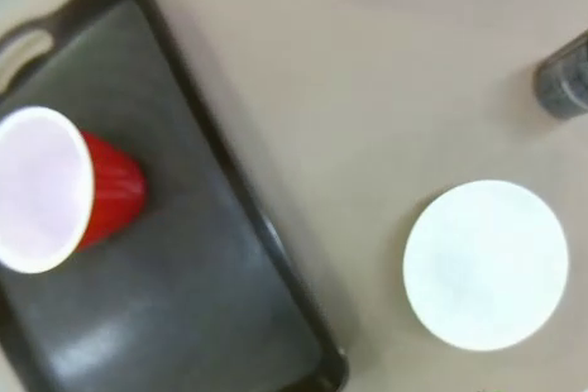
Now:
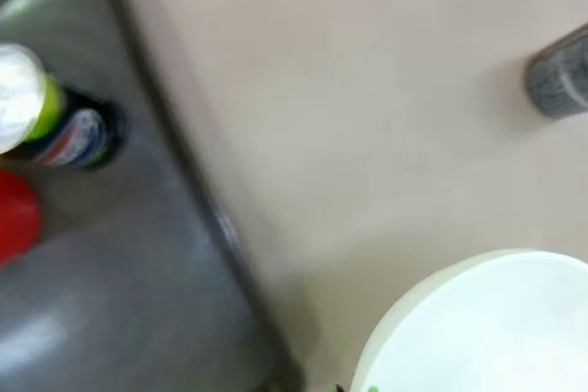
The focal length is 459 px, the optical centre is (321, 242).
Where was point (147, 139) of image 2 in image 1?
[199, 164]
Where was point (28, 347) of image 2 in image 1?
[100, 350]
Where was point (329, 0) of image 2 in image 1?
[350, 29]
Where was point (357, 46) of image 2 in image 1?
[378, 68]
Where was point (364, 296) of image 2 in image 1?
[398, 291]
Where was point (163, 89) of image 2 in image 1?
[210, 118]
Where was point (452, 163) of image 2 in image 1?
[470, 168]
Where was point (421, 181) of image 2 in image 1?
[444, 185]
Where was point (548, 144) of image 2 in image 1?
[559, 144]
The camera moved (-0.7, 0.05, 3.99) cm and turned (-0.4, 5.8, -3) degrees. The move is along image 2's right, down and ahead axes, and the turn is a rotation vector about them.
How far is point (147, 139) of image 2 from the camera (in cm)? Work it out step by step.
Same point in image 1: (199, 164)
Lens distortion: too large to triangulate
Depth ~ 26.2 cm
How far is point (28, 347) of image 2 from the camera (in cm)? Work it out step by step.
Same point in image 1: (100, 350)
Lens distortion: too large to triangulate
Depth ~ 26.9 cm
